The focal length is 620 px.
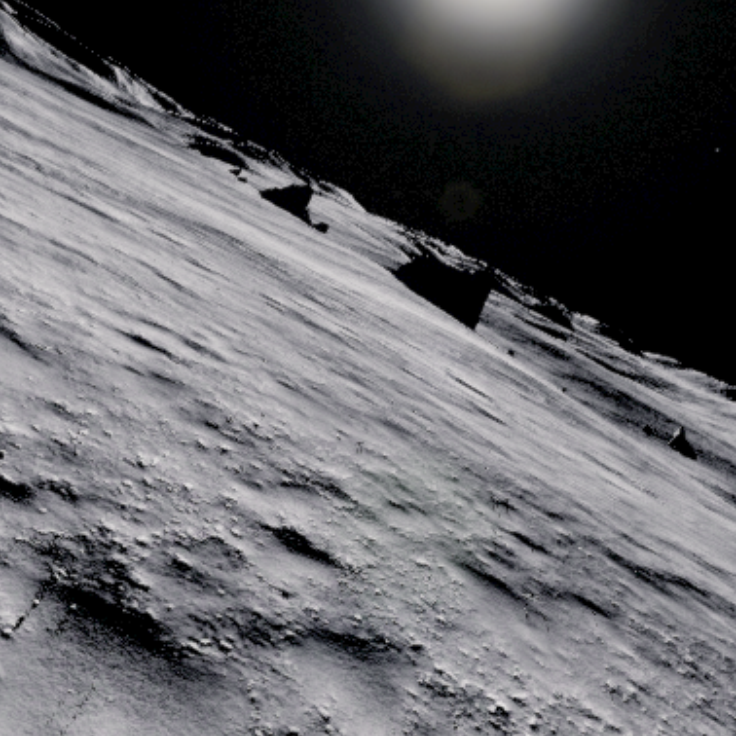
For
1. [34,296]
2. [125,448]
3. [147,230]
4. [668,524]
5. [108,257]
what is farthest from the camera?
[147,230]

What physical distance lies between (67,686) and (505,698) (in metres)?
3.22

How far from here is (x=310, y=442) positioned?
8196 millimetres

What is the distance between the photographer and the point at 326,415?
9.46 meters

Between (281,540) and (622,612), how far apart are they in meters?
4.88

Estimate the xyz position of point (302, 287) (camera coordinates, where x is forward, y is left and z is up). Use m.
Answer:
(21.64, 2.11, 2.88)

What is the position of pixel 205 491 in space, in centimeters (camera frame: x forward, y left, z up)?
(593, 137, -102)

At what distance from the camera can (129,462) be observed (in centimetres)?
579

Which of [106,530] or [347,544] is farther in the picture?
[347,544]

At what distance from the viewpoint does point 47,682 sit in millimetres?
3588

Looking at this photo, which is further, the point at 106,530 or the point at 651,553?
the point at 651,553

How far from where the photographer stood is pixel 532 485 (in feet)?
38.1

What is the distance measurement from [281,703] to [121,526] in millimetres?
1720

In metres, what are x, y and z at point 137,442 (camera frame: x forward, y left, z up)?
(6.15, 2.03, -0.62)

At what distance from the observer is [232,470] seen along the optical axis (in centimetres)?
652

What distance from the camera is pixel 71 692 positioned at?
3.60 m

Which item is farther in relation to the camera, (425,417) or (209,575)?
(425,417)

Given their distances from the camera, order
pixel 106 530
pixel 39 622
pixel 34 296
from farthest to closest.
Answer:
pixel 34 296 > pixel 106 530 > pixel 39 622

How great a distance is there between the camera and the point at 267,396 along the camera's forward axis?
8.99 meters

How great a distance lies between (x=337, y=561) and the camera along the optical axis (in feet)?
19.4

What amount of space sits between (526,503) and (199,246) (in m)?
13.4

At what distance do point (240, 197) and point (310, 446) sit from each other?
70.7 meters

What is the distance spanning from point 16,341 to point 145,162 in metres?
57.5
